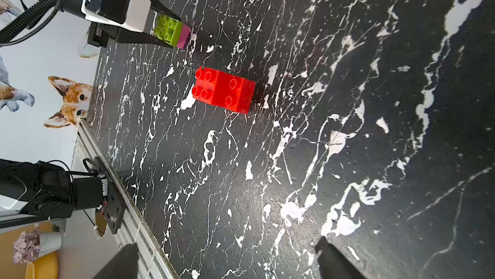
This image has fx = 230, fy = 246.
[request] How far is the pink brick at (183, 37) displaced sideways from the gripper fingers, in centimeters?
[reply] Something like 7.1 centimeters to the left.
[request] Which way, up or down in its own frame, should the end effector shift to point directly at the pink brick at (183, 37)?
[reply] Go up.
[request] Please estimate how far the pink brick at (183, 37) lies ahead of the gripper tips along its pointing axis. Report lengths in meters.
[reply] The pink brick at (183, 37): 0.299 meters.
